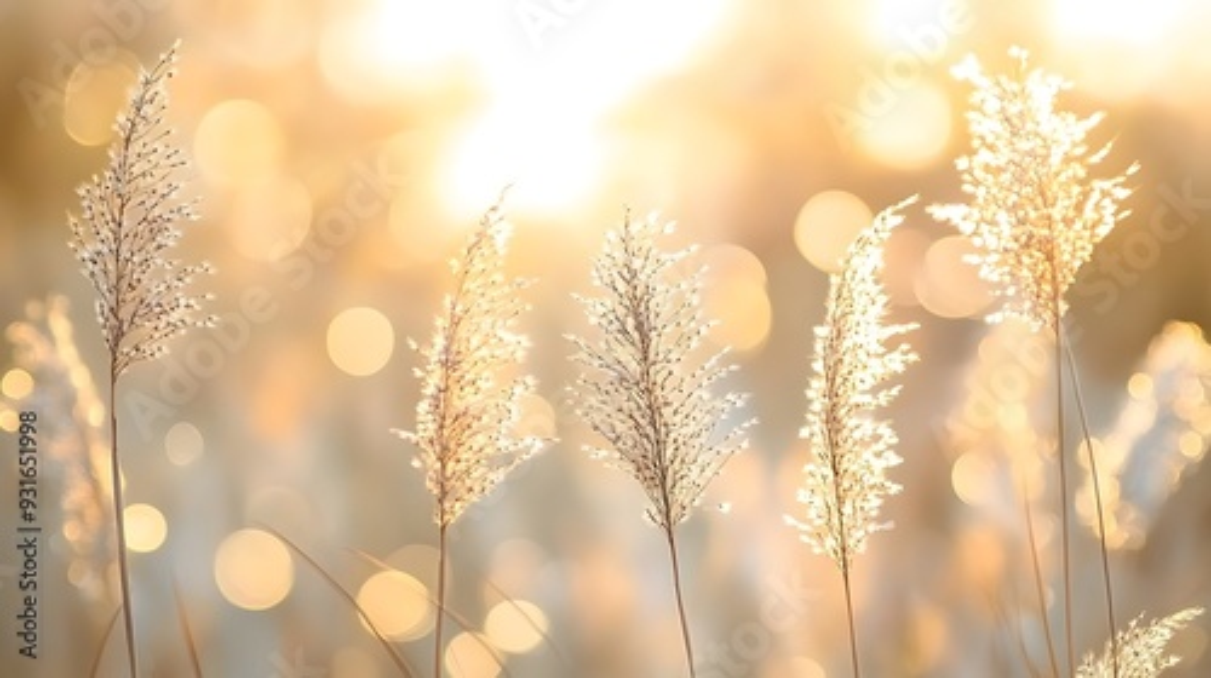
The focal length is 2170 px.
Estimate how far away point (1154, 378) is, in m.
1.430
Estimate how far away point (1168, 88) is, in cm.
144.2
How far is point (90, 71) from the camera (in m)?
1.274
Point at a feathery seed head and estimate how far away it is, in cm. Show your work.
Location: (851, 403)
Endpoints: (836, 562), (880, 214)
Size in pixels = sqrt((880 - 836)**2 + (562 - 214)**2) = 351 px
Physical size ~ 20.0 cm
Depth = focal length * physical size / size in pixels = 2170 * 20.0 / 351 = 123.6 cm
